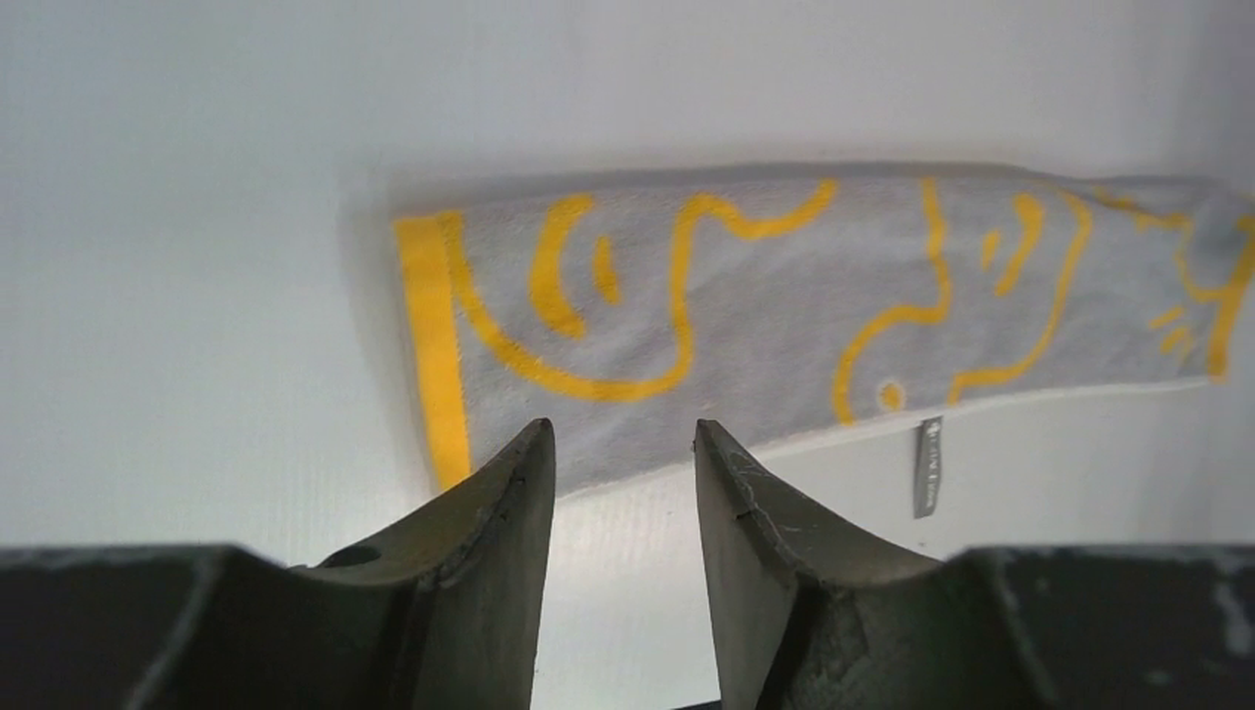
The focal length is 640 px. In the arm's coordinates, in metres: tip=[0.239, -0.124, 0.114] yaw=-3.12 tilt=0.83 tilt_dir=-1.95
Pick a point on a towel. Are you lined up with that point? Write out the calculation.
Towel: pixel (799, 306)
Spot straight below the gripper: (523, 373)
Error right in the picture ≈ 0.121 m
Error up in the picture ≈ 0.022 m
Picture right, in the arm's axes = (cos(yaw), sin(yaw)) = (cos(-3.12), sin(-3.12)) = (-1.000, -0.022)
Picture up, in the arm's axes = (-sin(yaw), cos(yaw)) = (0.022, -1.000)
Move = error right × picture right + error up × picture up = 0.121 × (-1.000, -0.022) + 0.022 × (0.022, -1.000) = (-0.121, -0.025) m
Goal = tip + move = (0.239, -0.124) + (-0.121, -0.025) = (0.118, -0.149) m
Length of the move = √((-0.121)² + (-0.025)²) = 0.124 m
Lined up (within 0.02 m)? 0.124 ≥ 0.02, so no
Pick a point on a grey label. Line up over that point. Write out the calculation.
Grey label: pixel (930, 429)
Spot straight below the gripper: (523, 373)
Error right in the picture ≈ 0.211 m
Error up in the picture ≈ -0.044 m
Picture right, in the arm's axes = (cos(yaw), sin(yaw)) = (cos(-3.12), sin(-3.12)) = (-1.000, -0.022)
Picture up, in the arm's axes = (-sin(yaw), cos(yaw)) = (0.022, -1.000)
Move = error right × picture right + error up × picture up = 0.211 × (-1.000, -0.022) + (-0.044) × (0.022, -1.000) = (-0.212, 0.039) m
Goal = tip + move = (0.239, -0.124) + (-0.212, 0.039) = (0.027, -0.085) m
Length of the move = √((-0.212)² + 0.039²) = 0.216 m
Lined up before moving (within 0.02 m)? 0.216 ≥ 0.02, so no
